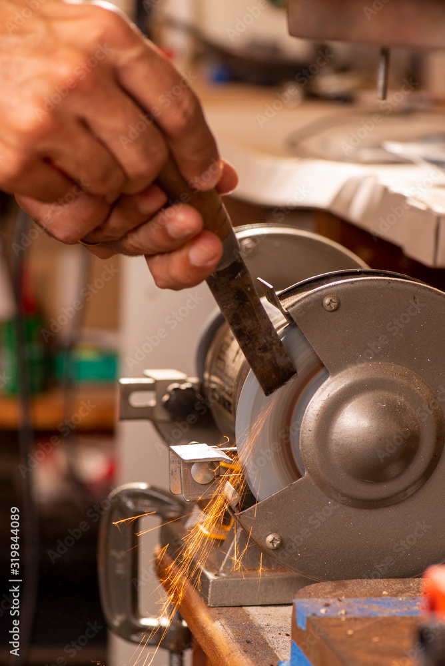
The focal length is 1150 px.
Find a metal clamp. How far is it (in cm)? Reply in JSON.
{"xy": [128, 568], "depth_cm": 75.9}
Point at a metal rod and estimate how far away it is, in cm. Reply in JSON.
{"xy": [383, 73], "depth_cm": 80.1}
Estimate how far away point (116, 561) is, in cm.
76.2
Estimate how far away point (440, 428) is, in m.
0.63
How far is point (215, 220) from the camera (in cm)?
61.2
